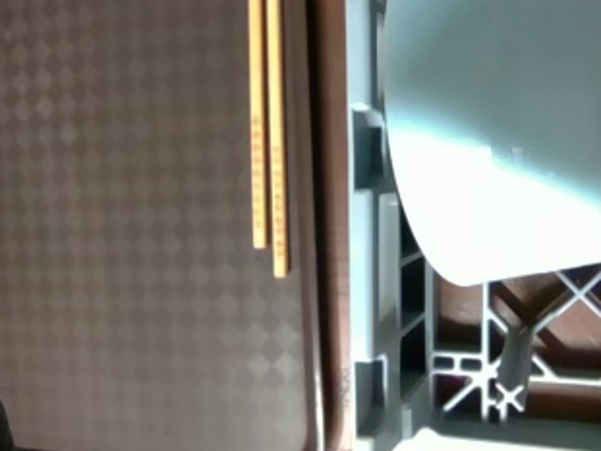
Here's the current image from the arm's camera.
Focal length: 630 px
The range from the camera to the surface at (140, 268) is 15 inches.
The depth of the surface at (418, 35) is 6 inches.
The z-distance from the camera to the surface at (321, 347) is 14 inches.
In the real scene, the surface at (296, 297) and the surface at (418, 35) are separated by 9 inches, point to point.
The actual distance between the surface at (362, 364) and the surface at (113, 258) is close to 8 inches.
